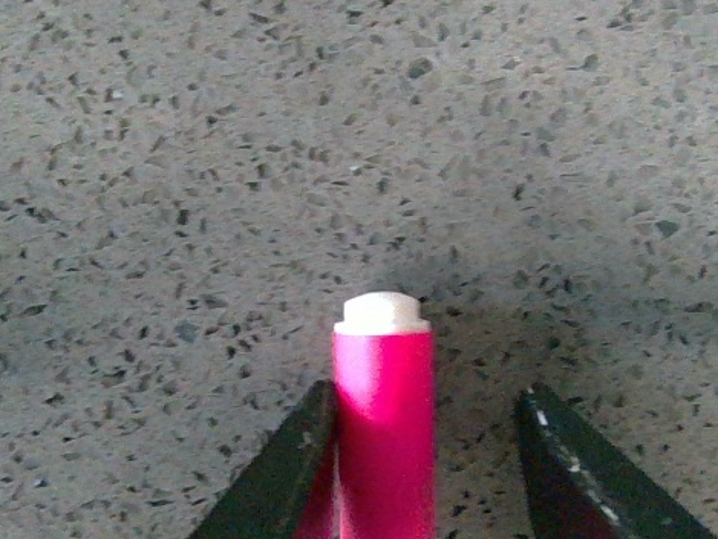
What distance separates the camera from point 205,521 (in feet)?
0.22

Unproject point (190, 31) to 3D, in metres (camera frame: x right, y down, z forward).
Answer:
(-0.030, -0.042, 0.107)

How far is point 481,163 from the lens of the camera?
0.342 feet

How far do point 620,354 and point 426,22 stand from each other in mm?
66

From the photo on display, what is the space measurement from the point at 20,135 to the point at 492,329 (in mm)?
89

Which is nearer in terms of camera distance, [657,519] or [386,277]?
[657,519]

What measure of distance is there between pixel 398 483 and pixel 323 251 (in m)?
0.04

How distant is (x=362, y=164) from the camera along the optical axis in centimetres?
10.5

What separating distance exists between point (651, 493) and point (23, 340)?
9.9 centimetres

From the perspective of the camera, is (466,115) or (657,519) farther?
(466,115)

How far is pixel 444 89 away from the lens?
0.345 feet

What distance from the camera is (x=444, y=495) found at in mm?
101

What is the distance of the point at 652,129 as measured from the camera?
104mm

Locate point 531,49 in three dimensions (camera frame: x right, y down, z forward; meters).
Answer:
(0.030, -0.038, 0.105)

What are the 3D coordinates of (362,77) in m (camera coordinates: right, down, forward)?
(0.001, -0.033, 0.106)

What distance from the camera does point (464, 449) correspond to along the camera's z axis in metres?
0.10

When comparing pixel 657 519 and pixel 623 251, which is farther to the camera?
pixel 623 251

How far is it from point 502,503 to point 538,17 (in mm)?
83

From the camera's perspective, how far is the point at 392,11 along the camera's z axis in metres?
0.11

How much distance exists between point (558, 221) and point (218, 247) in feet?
0.19

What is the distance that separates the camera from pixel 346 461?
0.295 ft
